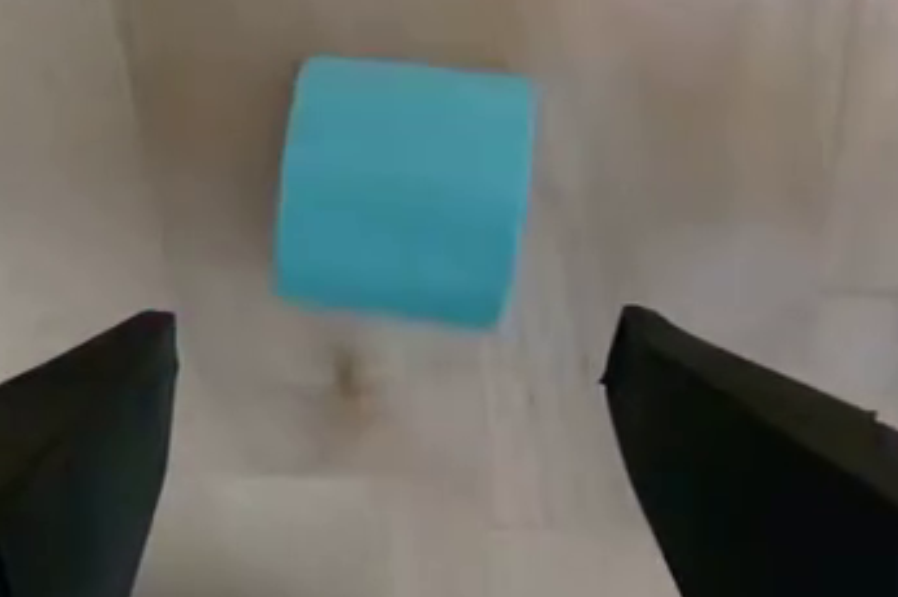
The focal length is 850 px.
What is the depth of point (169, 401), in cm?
10.1
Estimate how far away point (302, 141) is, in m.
0.10
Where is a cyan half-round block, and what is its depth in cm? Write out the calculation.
Location: (408, 138)
Edges: (389, 312), (420, 65)
Apparent size = √((420 - 389)² + (312 - 65)²) = 249 px
Physical size ≈ 3.1 cm
Distance from the camera = focal length · physical size / apparent size = 850 · 3.1 / 249 = 10.6 cm
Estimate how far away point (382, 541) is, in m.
0.15
